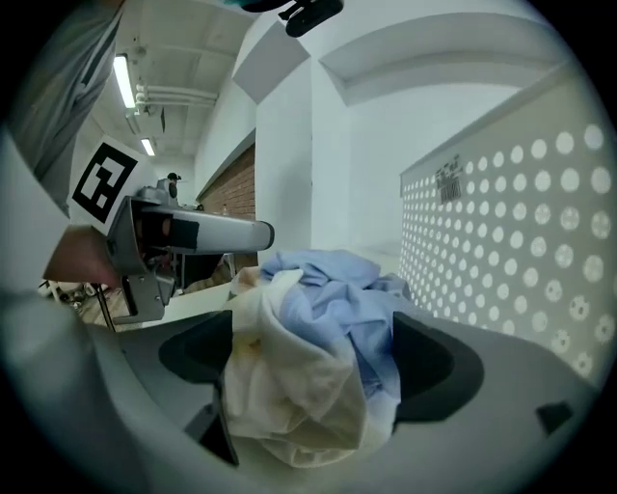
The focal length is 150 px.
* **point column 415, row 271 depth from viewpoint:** 18.4 cm.
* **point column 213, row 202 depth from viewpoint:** 230.2 cm.
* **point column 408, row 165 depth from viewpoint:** 35.7 cm.
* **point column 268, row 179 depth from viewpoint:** 56.6 cm.
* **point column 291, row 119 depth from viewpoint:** 40.7 cm.
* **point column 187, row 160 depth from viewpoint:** 347.8 cm.
